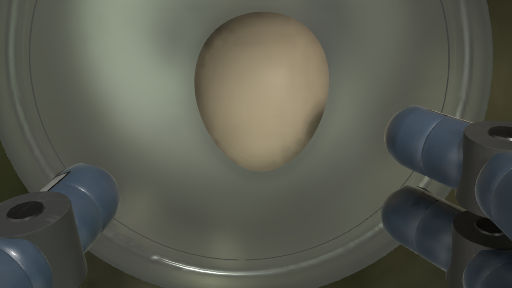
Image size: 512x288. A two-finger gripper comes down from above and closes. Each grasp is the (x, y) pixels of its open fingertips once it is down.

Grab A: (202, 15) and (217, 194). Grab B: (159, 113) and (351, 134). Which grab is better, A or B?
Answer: B

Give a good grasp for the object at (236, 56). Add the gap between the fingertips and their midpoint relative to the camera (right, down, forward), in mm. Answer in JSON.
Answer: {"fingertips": [[167, 99], [355, 88]], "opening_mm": 68, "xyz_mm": [2, -18, 174]}

